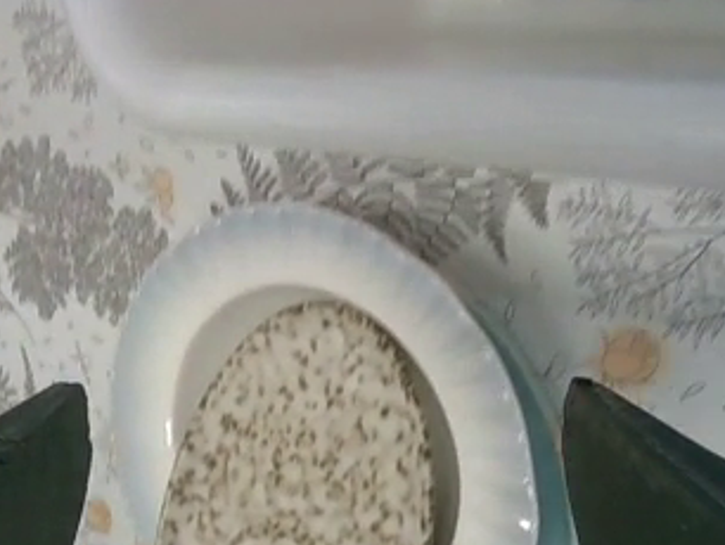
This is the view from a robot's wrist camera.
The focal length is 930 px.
- How much further from the lens than the spot at x=408, y=306 is the spot at x=53, y=46 (centimetres)? Format: JSON
- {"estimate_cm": 13.8}
- please estimate depth for the spot at x=98, y=321
(in centimetres) Format: JSON
- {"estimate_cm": 43.9}
- From this vantage point, how far off is the spot at x=207, y=280 (centimetres)? Format: JSON
- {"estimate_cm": 33.6}
